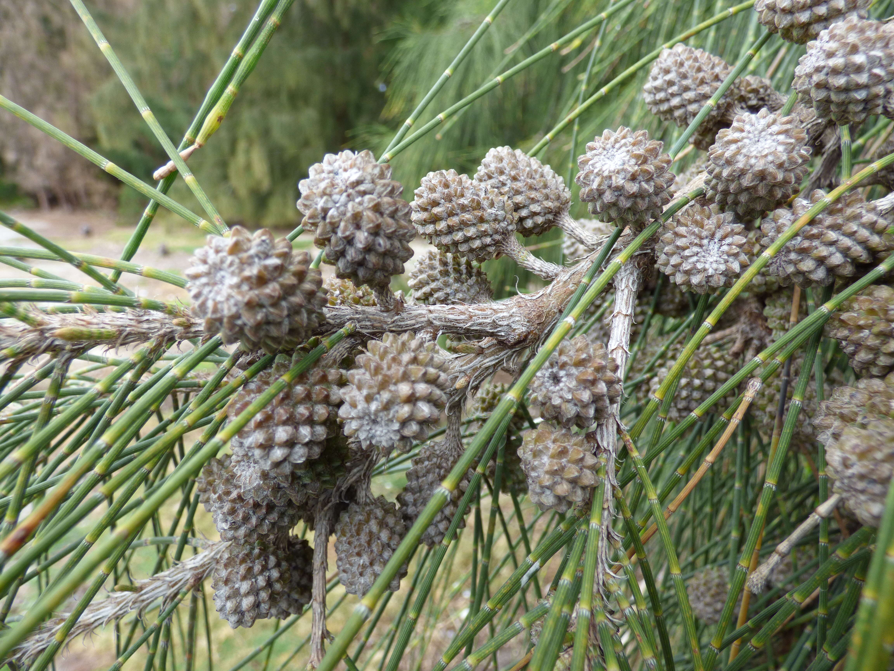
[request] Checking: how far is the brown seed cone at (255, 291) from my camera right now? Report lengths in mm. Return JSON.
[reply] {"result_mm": 80}
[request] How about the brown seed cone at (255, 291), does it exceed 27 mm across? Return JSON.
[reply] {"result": false}
